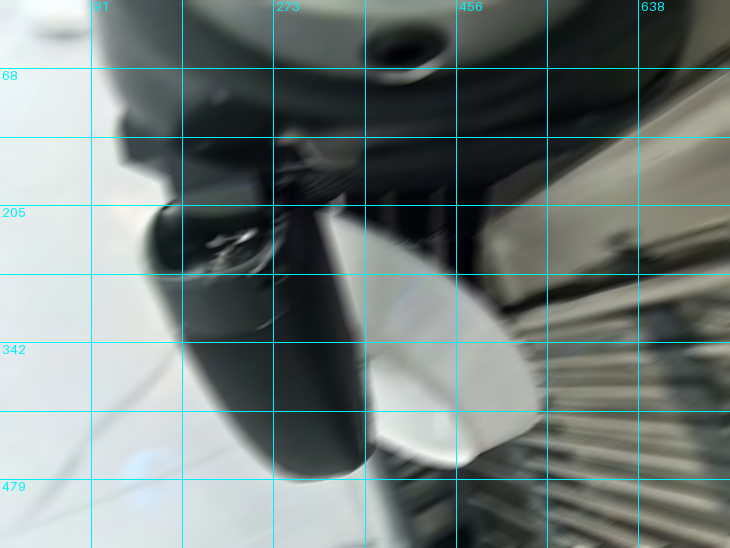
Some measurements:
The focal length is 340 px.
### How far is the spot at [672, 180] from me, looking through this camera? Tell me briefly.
Depth: 11.1 cm.

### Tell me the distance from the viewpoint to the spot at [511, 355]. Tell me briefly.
It's roughly 13.3 cm from the lens.

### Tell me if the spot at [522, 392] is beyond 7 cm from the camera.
yes

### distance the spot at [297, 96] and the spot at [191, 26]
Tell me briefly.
Looks like 1.3 cm.

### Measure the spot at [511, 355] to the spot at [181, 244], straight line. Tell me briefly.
It comes to 12.0 cm.

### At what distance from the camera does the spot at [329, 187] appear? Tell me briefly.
Around 9.7 cm.

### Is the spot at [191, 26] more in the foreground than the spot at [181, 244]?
yes

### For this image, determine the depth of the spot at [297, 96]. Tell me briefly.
Close to 4.3 cm.

